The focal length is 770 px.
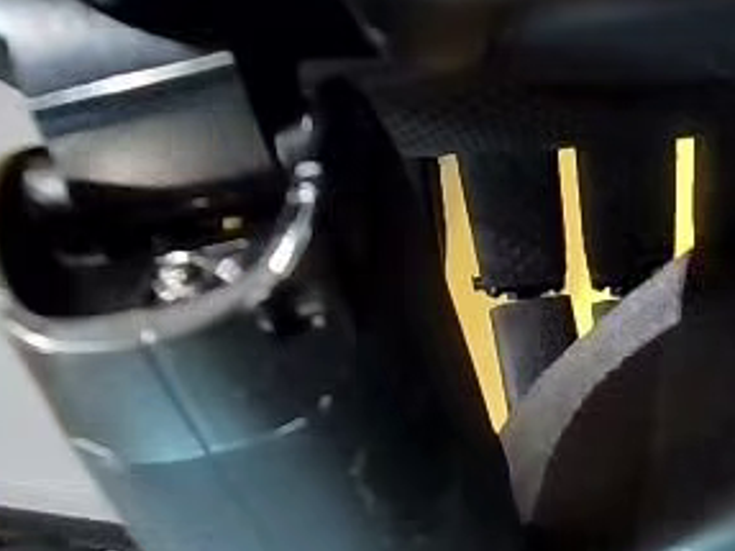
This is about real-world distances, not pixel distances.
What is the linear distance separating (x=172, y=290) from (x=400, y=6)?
27mm

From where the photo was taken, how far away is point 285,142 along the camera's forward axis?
6.6 centimetres

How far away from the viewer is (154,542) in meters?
0.074

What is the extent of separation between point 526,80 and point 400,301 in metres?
0.021

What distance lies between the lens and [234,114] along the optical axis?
0.210ft

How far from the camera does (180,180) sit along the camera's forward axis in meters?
0.067

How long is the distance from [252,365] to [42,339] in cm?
1.5

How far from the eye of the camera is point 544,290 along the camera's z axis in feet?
0.480

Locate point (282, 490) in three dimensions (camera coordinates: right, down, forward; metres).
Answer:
(-0.007, 0.018, 0.065)

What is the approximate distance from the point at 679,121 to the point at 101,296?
0.171ft

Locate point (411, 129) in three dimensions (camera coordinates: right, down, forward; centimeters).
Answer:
(0.5, -1.4, 7.9)

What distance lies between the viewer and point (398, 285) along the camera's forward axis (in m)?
0.068

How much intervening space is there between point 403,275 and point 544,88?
0.065ft

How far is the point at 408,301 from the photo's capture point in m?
0.069

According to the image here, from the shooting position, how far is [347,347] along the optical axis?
0.208 feet

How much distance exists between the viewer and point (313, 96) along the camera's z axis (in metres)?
0.067

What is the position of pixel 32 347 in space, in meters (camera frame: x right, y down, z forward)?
(-0.024, 0.006, 0.064)

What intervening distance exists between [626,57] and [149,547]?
2.37 inches
